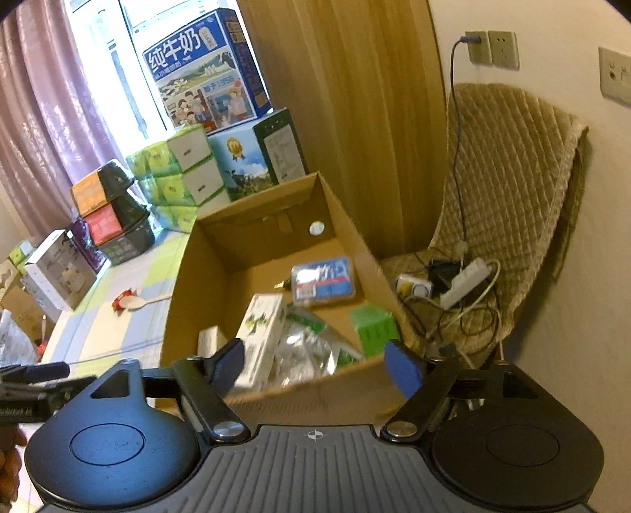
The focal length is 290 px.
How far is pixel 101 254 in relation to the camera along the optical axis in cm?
73.7

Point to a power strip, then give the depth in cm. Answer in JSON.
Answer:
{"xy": [467, 282], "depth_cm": 65.5}

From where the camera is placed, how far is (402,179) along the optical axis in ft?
2.807

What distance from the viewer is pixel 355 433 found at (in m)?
0.056

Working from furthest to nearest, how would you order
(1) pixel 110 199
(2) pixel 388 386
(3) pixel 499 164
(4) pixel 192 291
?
(1) pixel 110 199 > (3) pixel 499 164 > (4) pixel 192 291 > (2) pixel 388 386

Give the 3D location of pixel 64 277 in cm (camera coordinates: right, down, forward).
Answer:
(-66.1, 1.0, 57.7)

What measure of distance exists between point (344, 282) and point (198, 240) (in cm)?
22.7

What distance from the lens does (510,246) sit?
0.568 m

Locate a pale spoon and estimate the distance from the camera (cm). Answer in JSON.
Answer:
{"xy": [144, 302], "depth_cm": 53.8}

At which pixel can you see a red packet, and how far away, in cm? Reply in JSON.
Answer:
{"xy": [120, 302], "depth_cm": 52.7}

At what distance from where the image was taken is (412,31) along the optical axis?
0.569 metres

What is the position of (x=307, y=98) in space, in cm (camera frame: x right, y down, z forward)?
(-1.8, -44.1, 65.7)

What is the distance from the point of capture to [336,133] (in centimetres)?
73.1

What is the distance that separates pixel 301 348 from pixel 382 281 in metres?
0.124

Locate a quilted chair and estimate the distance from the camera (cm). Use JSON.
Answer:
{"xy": [513, 197], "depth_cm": 52.4}

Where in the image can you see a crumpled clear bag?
[308, 351]

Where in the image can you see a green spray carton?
[373, 330]

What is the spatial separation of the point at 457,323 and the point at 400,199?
1.421 feet

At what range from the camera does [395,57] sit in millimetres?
617

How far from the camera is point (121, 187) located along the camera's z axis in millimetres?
605

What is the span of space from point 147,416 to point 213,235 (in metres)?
0.438

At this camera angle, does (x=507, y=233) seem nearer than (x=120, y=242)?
Yes

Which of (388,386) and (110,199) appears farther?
(110,199)
